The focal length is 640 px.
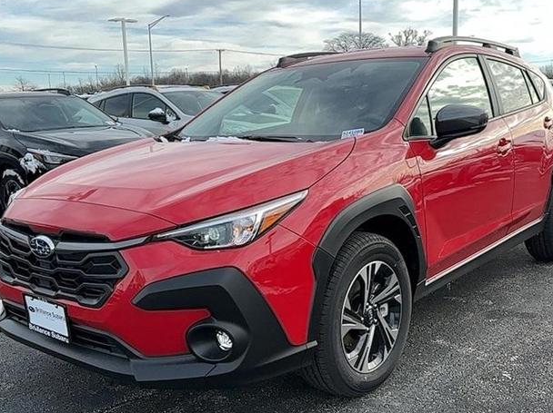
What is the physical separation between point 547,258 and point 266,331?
3532mm

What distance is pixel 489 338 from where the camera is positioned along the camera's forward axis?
380cm

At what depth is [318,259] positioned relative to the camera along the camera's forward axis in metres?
2.69

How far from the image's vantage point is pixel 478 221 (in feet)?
12.8

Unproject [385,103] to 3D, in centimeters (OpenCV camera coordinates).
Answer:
(60, -57, 352)

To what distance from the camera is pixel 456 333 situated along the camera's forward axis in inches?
153

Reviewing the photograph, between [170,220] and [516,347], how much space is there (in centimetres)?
226

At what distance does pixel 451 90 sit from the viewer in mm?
3889

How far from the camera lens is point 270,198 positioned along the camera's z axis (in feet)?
8.61

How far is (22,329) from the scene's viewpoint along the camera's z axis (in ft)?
9.79

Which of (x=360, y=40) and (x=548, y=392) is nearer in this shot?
(x=548, y=392)

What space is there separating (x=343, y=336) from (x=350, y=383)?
22cm

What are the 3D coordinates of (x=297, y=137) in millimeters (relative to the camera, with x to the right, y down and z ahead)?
(113, -366, 3380)

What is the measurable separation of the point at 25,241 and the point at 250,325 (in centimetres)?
112

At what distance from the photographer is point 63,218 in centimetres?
270

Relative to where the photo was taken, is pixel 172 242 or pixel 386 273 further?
pixel 386 273

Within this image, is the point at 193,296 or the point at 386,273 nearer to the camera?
the point at 193,296

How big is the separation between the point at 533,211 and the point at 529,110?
0.75 metres

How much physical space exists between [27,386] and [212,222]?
1614mm

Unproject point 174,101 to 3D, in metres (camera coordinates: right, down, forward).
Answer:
(-1.79, -1.84, 11.13)

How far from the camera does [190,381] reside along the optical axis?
8.14ft

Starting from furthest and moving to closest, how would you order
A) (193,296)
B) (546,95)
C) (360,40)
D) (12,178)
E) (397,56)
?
(360,40) > (12,178) > (546,95) > (397,56) > (193,296)

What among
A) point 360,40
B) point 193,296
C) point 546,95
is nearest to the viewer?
point 193,296
